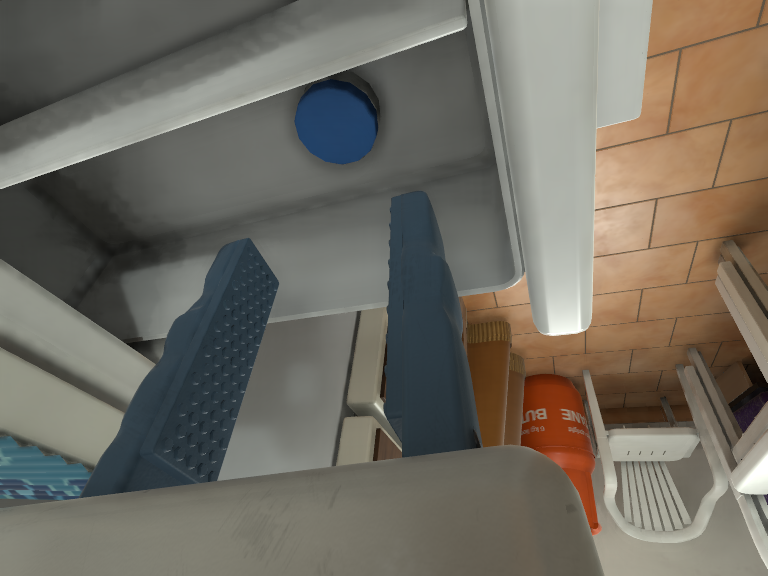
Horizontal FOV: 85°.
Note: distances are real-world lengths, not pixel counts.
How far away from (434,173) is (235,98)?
113 mm

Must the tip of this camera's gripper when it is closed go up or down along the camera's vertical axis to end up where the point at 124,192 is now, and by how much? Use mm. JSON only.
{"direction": "up", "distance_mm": 32}

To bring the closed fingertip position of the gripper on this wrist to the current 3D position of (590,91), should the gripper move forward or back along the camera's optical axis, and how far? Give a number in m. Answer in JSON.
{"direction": "back", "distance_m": 0.050}

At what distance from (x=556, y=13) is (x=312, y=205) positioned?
0.162m

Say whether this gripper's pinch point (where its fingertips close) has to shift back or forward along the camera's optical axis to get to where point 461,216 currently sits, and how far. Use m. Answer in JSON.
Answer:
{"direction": "forward", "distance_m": 0.041}

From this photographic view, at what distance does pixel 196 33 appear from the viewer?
16.2 cm

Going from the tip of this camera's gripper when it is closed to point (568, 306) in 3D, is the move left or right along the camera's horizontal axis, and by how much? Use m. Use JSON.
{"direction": "right", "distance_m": 0.056}

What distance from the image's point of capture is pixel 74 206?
0.793 ft

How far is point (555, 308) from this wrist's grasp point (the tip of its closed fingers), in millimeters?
59

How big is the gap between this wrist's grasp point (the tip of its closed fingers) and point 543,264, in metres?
0.046

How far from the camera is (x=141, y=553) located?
0.057m

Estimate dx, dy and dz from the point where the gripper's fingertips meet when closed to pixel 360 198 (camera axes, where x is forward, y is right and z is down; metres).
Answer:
(0.076, -0.017, -0.025)

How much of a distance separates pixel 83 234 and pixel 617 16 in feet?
0.950

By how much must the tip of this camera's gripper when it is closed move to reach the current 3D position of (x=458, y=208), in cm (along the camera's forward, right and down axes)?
(4.5, 2.7, -1.4)

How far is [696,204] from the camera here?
41.91 inches

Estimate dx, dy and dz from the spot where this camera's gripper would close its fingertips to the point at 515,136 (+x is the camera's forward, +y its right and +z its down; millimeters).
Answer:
(-41, 25, -14)

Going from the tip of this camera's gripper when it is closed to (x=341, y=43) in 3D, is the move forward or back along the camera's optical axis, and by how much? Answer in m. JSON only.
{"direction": "back", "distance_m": 0.034}

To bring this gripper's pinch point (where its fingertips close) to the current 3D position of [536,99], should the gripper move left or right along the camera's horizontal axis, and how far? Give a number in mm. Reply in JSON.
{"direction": "right", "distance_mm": 27}

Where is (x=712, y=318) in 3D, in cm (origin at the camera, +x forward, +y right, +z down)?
(140.2, 110.4, 10.3)

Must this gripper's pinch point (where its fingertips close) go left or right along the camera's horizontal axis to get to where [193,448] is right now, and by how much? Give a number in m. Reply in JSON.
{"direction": "left", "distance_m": 0.049}
